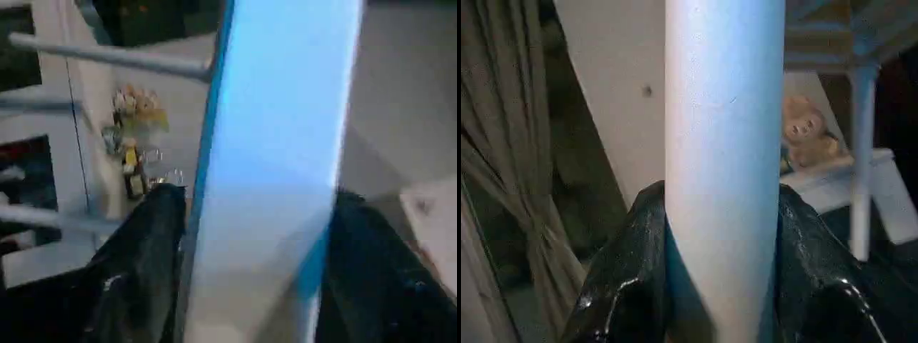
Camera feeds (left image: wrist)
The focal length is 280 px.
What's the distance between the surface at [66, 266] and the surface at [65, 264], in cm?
0.6 cm.
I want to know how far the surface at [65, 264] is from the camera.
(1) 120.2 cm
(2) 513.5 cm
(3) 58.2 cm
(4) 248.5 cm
(3) 58.2 cm
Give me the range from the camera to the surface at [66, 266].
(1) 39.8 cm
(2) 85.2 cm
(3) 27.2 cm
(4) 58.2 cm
(4) 58.2 cm
